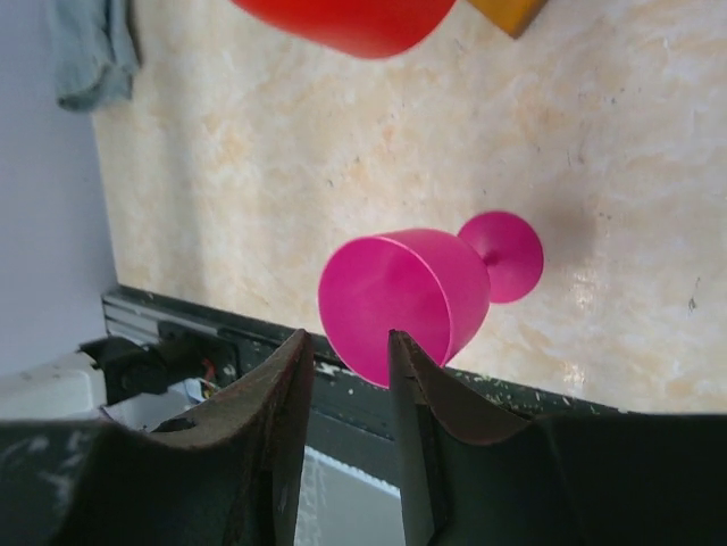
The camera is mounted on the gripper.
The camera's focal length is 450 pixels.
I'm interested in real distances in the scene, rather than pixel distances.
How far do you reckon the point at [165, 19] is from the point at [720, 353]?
approximately 0.662 m
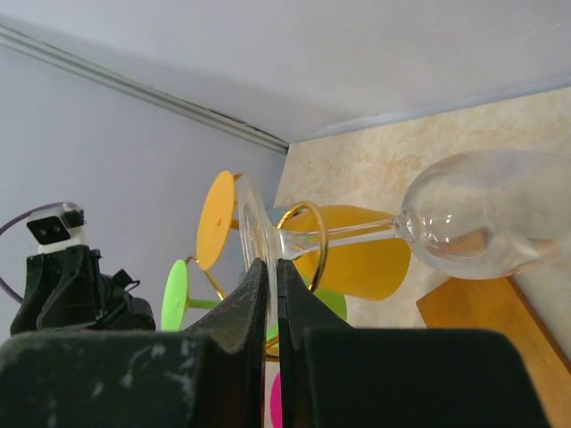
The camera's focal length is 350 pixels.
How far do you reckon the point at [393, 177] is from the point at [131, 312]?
approximately 0.473 m
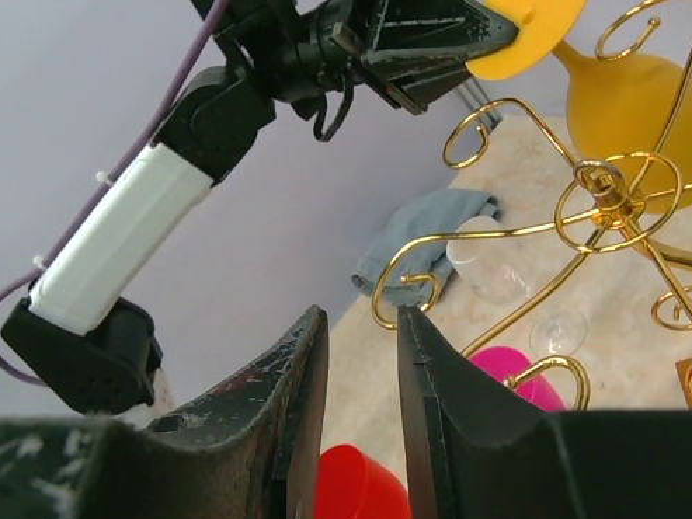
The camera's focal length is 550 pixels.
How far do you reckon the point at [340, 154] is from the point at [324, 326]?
approximately 0.828 m
